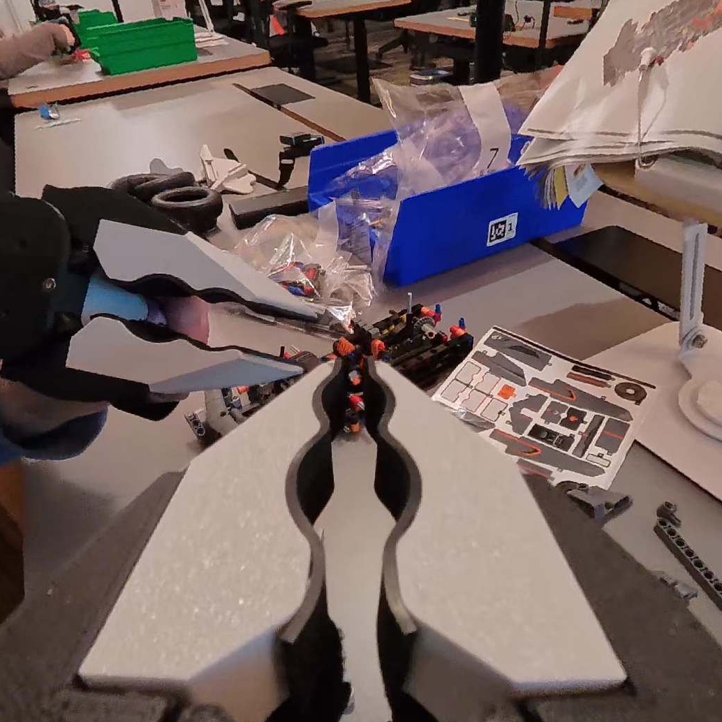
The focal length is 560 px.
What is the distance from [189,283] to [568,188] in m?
0.413

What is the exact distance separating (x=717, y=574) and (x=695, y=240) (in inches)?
9.02

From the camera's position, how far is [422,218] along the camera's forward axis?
0.591 m

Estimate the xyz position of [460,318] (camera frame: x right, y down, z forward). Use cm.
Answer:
(9.9, -4.0, 57.4)

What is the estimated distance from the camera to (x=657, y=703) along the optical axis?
0.191ft

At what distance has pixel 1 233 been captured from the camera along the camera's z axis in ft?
0.829

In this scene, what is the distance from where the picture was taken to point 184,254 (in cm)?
24.2

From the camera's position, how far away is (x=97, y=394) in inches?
9.40

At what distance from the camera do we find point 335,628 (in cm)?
30.8

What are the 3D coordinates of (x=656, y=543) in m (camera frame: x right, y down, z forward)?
(0.185, 0.116, 0.345)

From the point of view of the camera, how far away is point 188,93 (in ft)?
5.322

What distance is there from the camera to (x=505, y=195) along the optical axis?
0.630 m

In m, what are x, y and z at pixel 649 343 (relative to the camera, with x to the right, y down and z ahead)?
(0.257, -0.013, 0.510)

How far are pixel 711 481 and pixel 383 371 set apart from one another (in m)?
0.353

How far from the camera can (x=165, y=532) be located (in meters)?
0.080
